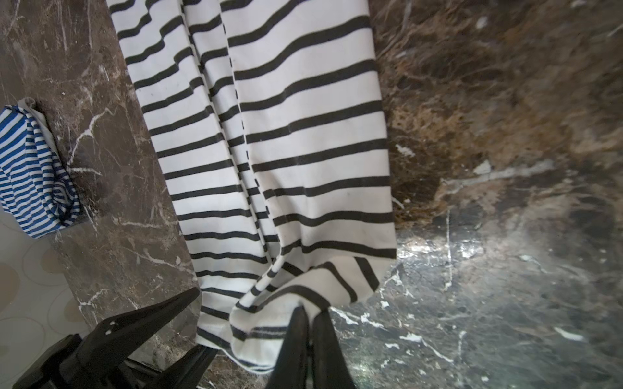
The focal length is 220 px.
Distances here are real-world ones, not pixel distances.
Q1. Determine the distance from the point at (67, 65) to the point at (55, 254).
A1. 14.8 inches

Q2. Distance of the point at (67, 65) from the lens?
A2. 9.5 inches

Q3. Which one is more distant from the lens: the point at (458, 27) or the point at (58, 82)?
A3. the point at (58, 82)

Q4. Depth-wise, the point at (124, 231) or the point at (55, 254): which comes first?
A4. the point at (124, 231)

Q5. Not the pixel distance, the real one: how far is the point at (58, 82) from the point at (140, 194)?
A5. 6.5 inches

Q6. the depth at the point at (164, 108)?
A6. 7.1 inches

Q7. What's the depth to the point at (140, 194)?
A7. 9.4 inches

